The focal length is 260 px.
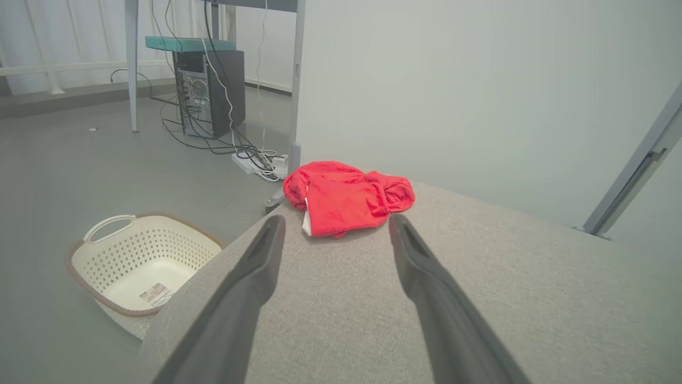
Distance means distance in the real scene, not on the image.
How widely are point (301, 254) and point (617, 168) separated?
85.9 cm

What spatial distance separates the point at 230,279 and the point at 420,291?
0.178ft

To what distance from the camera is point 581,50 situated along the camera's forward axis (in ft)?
1.975

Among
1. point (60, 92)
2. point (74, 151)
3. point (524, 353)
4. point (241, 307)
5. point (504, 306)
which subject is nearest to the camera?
point (241, 307)

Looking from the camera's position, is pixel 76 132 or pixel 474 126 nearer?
pixel 474 126

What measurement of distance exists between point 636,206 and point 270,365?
99.3 centimetres

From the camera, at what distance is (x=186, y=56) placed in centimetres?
131.8

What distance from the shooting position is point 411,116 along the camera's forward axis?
81.6 centimetres

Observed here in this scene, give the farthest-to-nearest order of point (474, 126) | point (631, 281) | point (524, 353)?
point (474, 126)
point (631, 281)
point (524, 353)

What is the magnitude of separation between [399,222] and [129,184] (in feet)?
4.463

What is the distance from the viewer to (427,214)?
42.6 centimetres

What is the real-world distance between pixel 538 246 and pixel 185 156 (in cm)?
149.4

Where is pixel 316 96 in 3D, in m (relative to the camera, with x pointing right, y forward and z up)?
(-0.081, 0.906, 0.311)

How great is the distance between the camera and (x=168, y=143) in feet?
4.844

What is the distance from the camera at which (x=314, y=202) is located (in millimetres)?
350

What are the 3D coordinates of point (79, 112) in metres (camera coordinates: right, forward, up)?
(-1.802, 1.740, 0.520)

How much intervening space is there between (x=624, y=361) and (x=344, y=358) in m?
0.266

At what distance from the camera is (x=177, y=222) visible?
25.61 inches

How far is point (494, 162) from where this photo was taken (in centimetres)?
77.8

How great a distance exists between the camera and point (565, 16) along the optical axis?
589 mm

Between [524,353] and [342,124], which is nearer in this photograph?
[524,353]

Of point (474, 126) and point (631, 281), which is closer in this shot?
point (631, 281)

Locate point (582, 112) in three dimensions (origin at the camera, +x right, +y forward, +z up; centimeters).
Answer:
(61.7, 64.8, 19.1)
